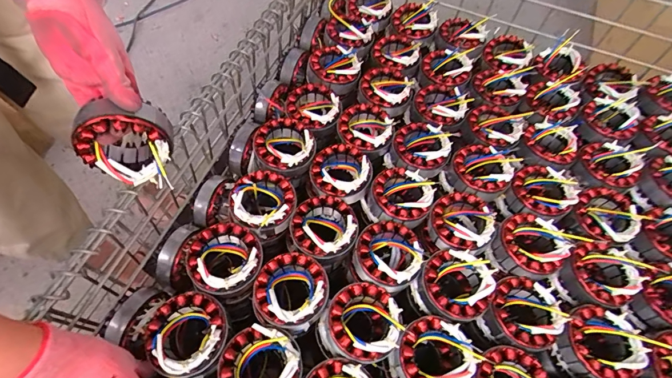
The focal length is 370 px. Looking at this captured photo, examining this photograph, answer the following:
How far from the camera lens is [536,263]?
1.502 ft

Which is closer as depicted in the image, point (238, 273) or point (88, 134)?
point (88, 134)

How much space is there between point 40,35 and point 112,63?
2.74 inches

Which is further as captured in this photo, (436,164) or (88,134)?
(436,164)

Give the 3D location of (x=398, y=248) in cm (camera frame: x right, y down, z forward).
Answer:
(8.4, 8.0, 49.6)

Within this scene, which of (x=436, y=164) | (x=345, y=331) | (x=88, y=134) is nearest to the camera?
(x=88, y=134)

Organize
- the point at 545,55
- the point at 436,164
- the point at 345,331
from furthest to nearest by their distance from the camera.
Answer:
the point at 545,55
the point at 436,164
the point at 345,331

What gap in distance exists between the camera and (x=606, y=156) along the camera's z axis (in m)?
0.56

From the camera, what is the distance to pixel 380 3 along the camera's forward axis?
0.70 metres

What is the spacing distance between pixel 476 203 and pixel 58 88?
60.4 cm

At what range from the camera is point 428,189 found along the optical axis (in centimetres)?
50.3

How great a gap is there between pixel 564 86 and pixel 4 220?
0.85m

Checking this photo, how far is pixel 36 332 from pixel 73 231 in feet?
1.18

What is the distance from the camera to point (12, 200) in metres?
0.49

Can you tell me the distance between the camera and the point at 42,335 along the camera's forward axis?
1.006ft

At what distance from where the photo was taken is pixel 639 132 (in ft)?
1.88

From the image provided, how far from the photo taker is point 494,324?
17.41 inches

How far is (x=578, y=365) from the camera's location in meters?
0.43

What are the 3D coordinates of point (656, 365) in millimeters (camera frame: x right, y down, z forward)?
(360, 198, 413)

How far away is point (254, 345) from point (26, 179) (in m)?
0.41

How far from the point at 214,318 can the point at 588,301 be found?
454 mm

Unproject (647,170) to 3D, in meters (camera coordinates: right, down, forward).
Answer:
(0.460, -0.027, 0.543)

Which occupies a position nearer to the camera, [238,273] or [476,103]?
[238,273]
